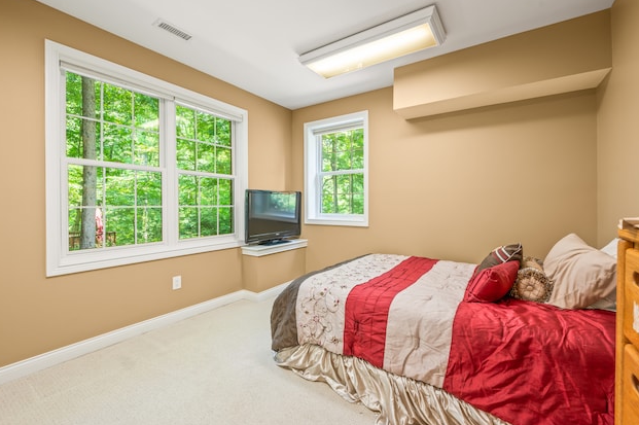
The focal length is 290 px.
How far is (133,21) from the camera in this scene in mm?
2270

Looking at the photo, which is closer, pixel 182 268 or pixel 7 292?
pixel 7 292

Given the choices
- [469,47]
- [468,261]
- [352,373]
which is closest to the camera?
[352,373]

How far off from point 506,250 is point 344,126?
2632mm

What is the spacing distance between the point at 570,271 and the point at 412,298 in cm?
90

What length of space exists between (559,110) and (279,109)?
3244 mm

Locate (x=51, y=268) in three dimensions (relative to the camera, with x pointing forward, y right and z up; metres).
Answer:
(2.13, -2.00, -0.41)

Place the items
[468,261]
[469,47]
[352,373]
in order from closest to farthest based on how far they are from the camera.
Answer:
[352,373] → [469,47] → [468,261]

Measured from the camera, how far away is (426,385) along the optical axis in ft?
5.30

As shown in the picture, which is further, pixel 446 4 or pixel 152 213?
pixel 152 213

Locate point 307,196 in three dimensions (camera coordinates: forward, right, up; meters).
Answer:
(4.25, -0.19, 0.25)

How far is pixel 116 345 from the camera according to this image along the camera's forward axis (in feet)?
7.96

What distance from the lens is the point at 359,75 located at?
3.22 metres

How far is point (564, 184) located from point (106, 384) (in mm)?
3974

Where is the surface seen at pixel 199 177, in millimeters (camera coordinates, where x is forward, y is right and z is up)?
(3273, -1382, 403)

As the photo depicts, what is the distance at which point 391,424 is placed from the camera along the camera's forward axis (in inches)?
61.1

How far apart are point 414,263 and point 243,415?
1966mm

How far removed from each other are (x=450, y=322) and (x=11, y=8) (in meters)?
3.49

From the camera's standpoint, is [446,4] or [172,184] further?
[172,184]

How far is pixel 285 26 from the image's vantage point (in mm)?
2380

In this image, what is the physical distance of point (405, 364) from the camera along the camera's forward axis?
5.51 ft

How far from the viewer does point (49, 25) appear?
2.09 meters

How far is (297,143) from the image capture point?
4.36 m
